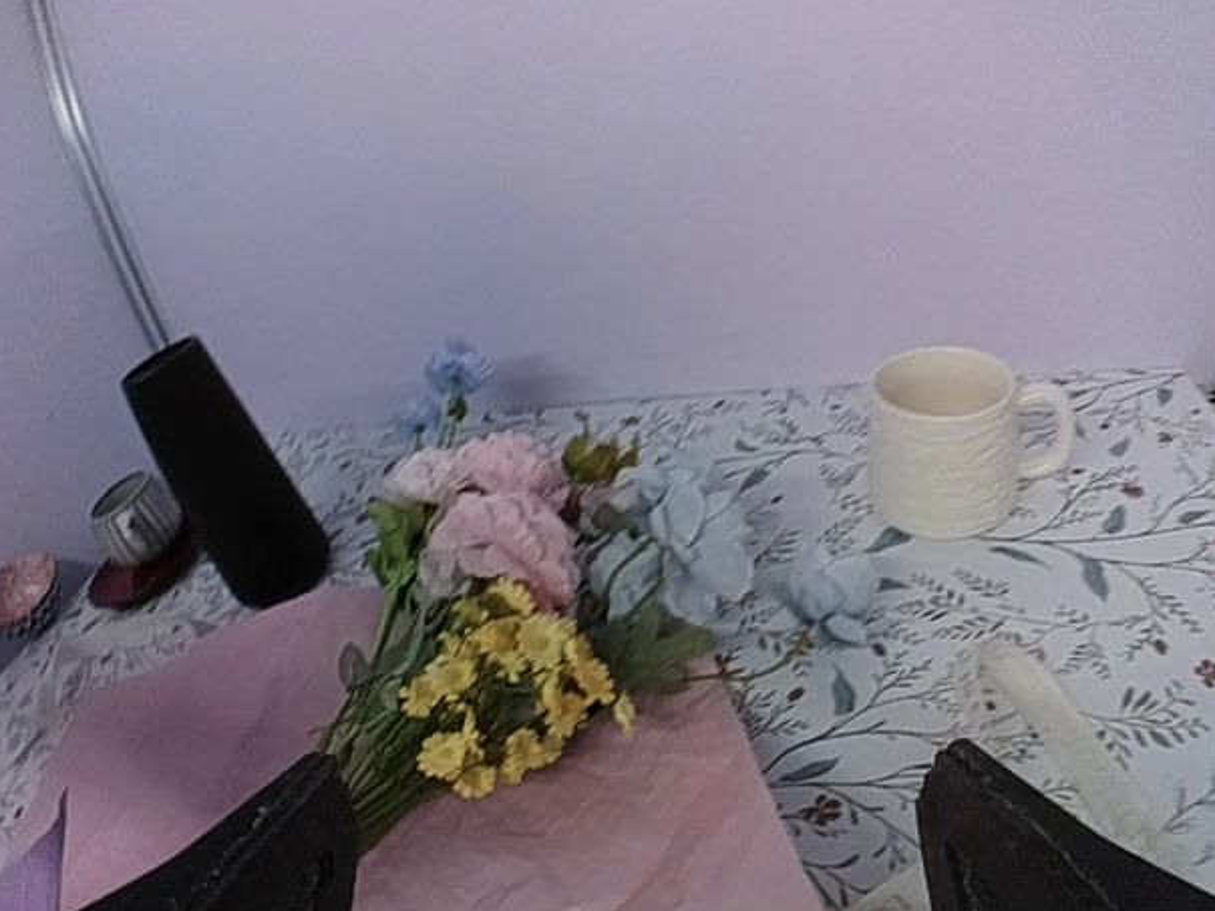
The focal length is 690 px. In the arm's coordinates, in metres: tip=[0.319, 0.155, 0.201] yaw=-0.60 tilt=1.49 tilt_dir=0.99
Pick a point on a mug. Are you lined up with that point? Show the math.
Mug: pixel (944, 467)
Going straight down, the gripper lands: below the picture
Gap right in the picture ~ 0.145 m
Gap up in the picture ~ 0.243 m
Picture right, in the arm's axes = (cos(yaw), sin(yaw)) = (cos(-0.60), sin(-0.60)) = (0.825, -0.565)
Picture up, in the arm's axes = (-sin(yaw), cos(yaw)) = (0.565, 0.825)
Move = gap right * picture right + gap up * picture up = 0.145 * (0.825, -0.565) + 0.243 * (0.565, 0.825) = (0.257, 0.119) m
New position = tip + move = (0.319, 0.155) + (0.257, 0.119) = (0.576, 0.274) m
Distance to move = sqrt(0.257**2 + 0.119**2) = 0.283 m
Lined up (within 0.02 m)? 0.283 >= 0.02, so no
